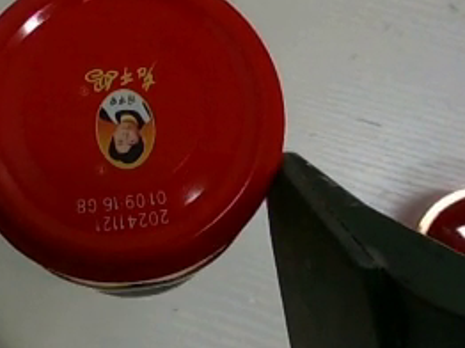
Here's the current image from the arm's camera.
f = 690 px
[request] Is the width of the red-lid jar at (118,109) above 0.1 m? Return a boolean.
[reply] false
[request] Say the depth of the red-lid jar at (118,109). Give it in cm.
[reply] 13.6 cm
